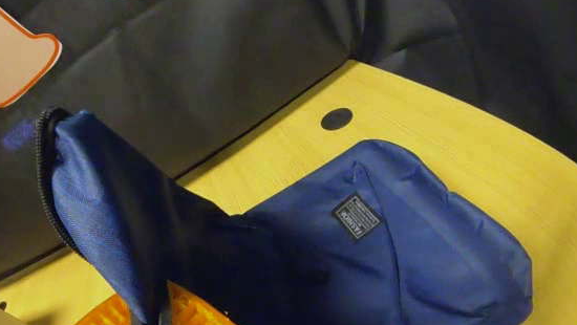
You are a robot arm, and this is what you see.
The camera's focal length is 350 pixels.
**What distance separates the spot at [364, 128] from the spot at [207, 68]? In cm, please.**
Somewhere around 18.1 centimeters.

**distance the spot at [276, 126] and the spot at [127, 288]
In cm, please.**
33.4 centimeters or so.

**Is the spot at [112, 80] at a shallower depth than the spot at [249, 53]?**
Yep

**What's the depth to the spot at [332, 2]? In cm, please.**
It's 35.4 centimeters away.

**Along the viewing direction, how far away is the spot at [127, 288]? In cm, please.**
The spot at [127, 288] sits about 9.7 centimeters away.

**Depth estimate for the spot at [276, 126], please. In cm, please.**
Roughly 41.4 centimeters.

**Is the spot at [364, 128] nearer than 70 centimeters to the camera or not?**
Yep

**Estimate the camera's range to the spot at [207, 68]. In cm, please.**
It's about 33.0 centimeters away.

